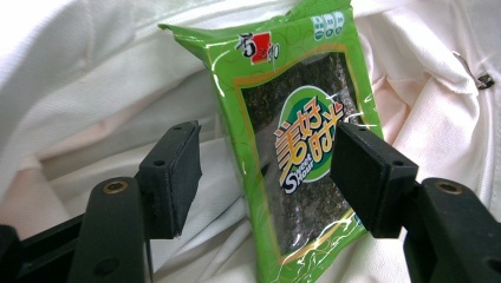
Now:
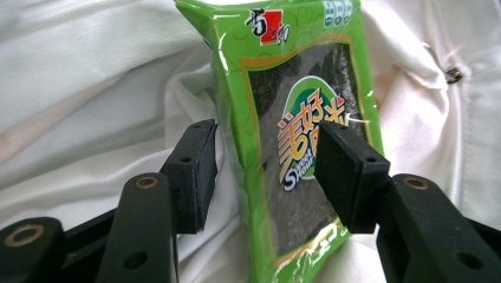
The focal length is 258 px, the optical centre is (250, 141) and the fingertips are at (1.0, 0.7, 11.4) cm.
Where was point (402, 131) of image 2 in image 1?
[431, 134]
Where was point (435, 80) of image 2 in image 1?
[465, 86]
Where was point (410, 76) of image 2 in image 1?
[440, 81]
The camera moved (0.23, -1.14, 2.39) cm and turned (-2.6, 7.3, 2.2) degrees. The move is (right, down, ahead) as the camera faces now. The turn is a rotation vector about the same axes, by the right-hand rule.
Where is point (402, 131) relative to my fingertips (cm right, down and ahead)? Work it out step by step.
In image 1: (431, 134)
Lens distortion: small
With the camera's turn undone = (431, 134) rotated by (2.6, -7.3, -2.2) degrees = (386, 117)
Parallax in x = 386 - 402 = -16 px
Pixels from centre = 386 - 250 = 136 px
Depth = (focal length × move right - pixels from centre × move ahead) / parallax = (258 × 0.23 - 136 × 2.39) / (-16) = (59.34 - 325.04) / (-16) = -265.7 / (-16) = 16.6 cm
Right of the camera = (x - centre x) × depth / focal length = (402 - 250) × 16.6 / 258 = 9.8 cm
Down from the camera = (y - centre y) × depth / focal length = (131 - 141) × 16.6 / 258 = -0.6 cm
From the fingertips = (right, down, depth) - fingertips = (9.8, -0.6, 16.6) - (1.0, 0.7, 11.4) = (8.8, -1.3, 5.2) cm
Between the fingers? no
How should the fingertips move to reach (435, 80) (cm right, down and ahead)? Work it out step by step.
In image 1: (465, 86)
Lens distortion: small
With the camera's turn undone = (465, 86) rotated by (2.6, -7.3, -2.2) degrees = (414, 72)
Parallax in x = 414 - 435 = -21 px
Pixels from centre = 414 - 250 = 164 px
Depth = (focal length × move right - pixels from centre × move ahead) / parallax = (258 × 0.23 - 164 × 2.39) / (-21) = (59.34 - 391.96) / (-21) = -332.62 / (-21) = 15.8 cm
Right of the camera ≈ 11.5 cm
Down from the camera ≈ -3.8 cm
From the fingertips = (right, down, depth) - fingertips = (11.5, -3.8, 15.8) - (1.0, 0.7, 11.4) = (10.5, -4.5, 4.4) cm
Between the fingers? no
